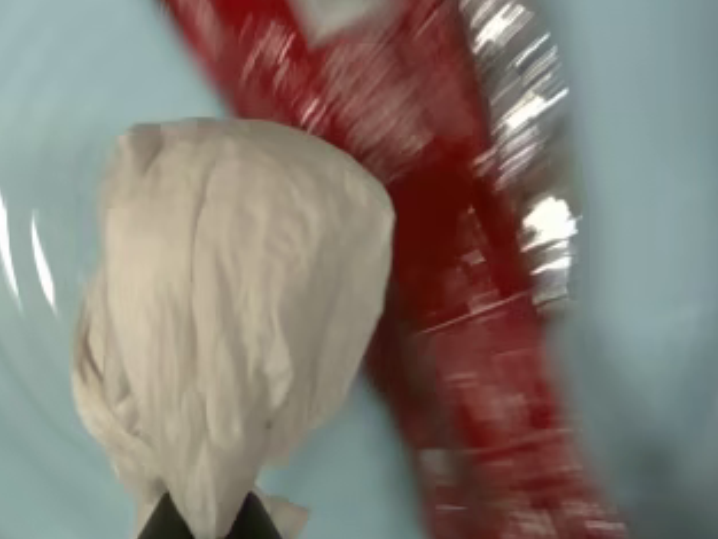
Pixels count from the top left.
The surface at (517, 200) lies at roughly 0.12 m from the camera.
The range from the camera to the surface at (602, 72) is 0.12 m.
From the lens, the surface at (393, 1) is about 0.11 m away.
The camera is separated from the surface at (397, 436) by 0.13 m.
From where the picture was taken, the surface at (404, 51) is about 0.11 m away.
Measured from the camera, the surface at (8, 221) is 0.13 m away.
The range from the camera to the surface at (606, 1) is 0.12 m.
